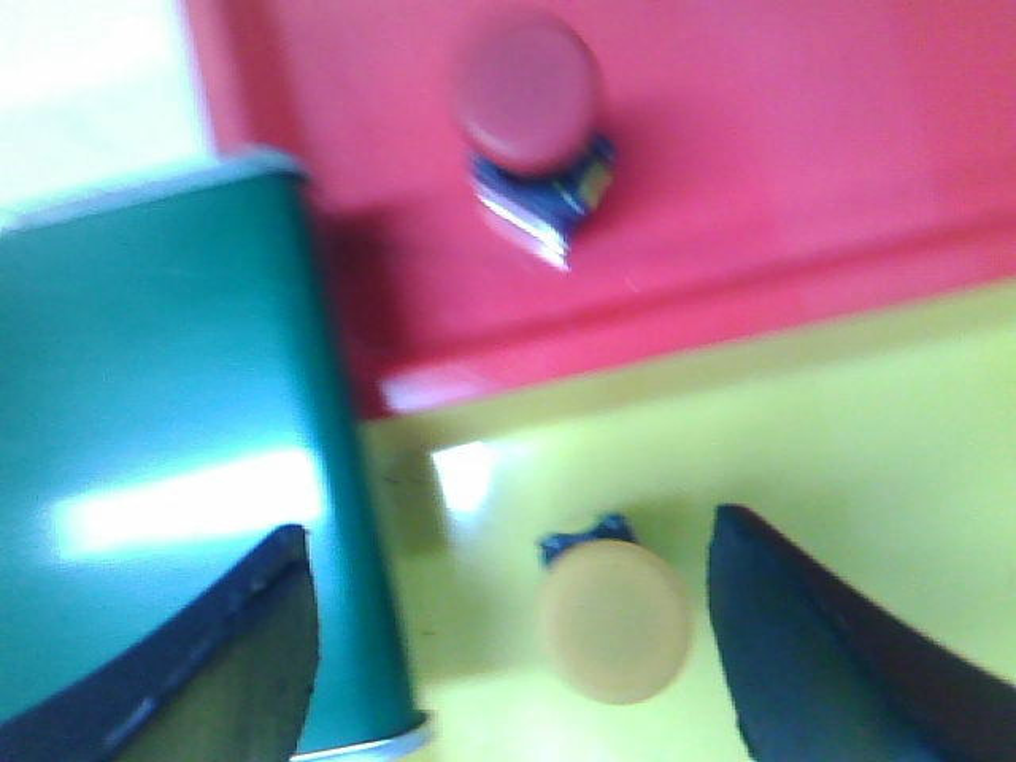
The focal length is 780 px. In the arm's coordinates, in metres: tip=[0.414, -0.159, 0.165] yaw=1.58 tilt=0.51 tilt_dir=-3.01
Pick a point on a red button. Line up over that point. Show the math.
Red button: at (527, 102)
Where the gripper would land: (549, 522)
Gap right in the image ≈ 0.000 m
Gap up in the image ≈ 0.106 m
Image right, in the arm's axes = (cos(yaw), sin(yaw)) = (cos(1.58), sin(1.58)) = (-0.009, 1.000)
Image up, in the arm's axes = (-sin(yaw), cos(yaw)) = (-1.000, -0.009)
Move = gap right × image right + gap up × image up = 0.000 × (-0.009, 1.000) + 0.106 × (-1.000, -0.009) = (-0.106, -0.001) m
New position = tip + move = (0.414, -0.159) + (-0.106, -0.001) = (0.308, -0.160) m
Distance to move = √((-0.106)² + (-0.001)²) = 0.106 m
Lined up to begin with (within 0.02 m)? 0.106 ≥ 0.02, so no
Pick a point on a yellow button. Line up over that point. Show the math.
Yellow button: at (615, 615)
Where the gripper would land: (549, 522)
Gap right in the image ≈ 0.018 m
Gap up in the image ≈ -0.018 m
Image right, in the arm's axes = (cos(yaw), sin(yaw)) = (cos(1.58), sin(1.58)) = (-0.009, 1.000)
Image up, in the arm's axes = (-sin(yaw), cos(yaw)) = (-1.000, -0.009)
Move = gap right × image right + gap up × image up = 0.018 × (-0.009, 1.000) + (-0.018) × (-1.000, -0.009) = (0.018, 0.018) m
New position = tip + move = (0.414, -0.159) + (0.018, 0.018) = (0.432, -0.141) m
Distance to move = √(0.018² + 0.018²) = 0.025 m
Lined up to begin with (within 0.02 m)? 0.025 ≥ 0.02, so no
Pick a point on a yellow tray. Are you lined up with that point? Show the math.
Yellow tray: at (862, 432)
Where the gripper would land: (549, 522)
Gap right in the image ≈ 0.105 m
Gap up in the image ≈ 0.028 m
Image right, in the arm's axes = (cos(yaw), sin(yaw)) = (cos(1.58), sin(1.58)) = (-0.009, 1.000)
Image up, in the arm's axes = (-sin(yaw), cos(yaw)) = (-1.000, -0.009)
Move = gap right × image right + gap up × image up = 0.105 × (-0.009, 1.000) + 0.028 × (-1.000, -0.009) = (-0.029, 0.105) m
New position = tip + move = (0.414, -0.159) + (-0.029, 0.105) = (0.385, -0.054) m
Distance to move = √((-0.029)² + 0.105²) = 0.109 m
Lined up (within 0.02 m)? 0.109 ≥ 0.02, so no
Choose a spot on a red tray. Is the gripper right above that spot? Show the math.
Red tray: at (816, 167)
Where the gripper would land: (549, 522)
Gap right in the image ≈ 0.094 m
Gap up in the image ≈ 0.117 m
Image right, in the arm's axes = (cos(yaw), sin(yaw)) = (cos(1.58), sin(1.58)) = (-0.009, 1.000)
Image up, in the arm's axes = (-sin(yaw), cos(yaw)) = (-1.000, -0.009)
Move = gap right × image right + gap up × image up = 0.094 × (-0.009, 1.000) + 0.117 × (-1.000, -0.009) = (-0.118, 0.093) m
New position = tip + move = (0.414, -0.159) + (-0.118, 0.093) = (0.296, -0.066) m
Distance to move = √((-0.118)² + 0.093²) = 0.150 m
Lined up (within 0.02 m)? 0.150 ≥ 0.02, so no
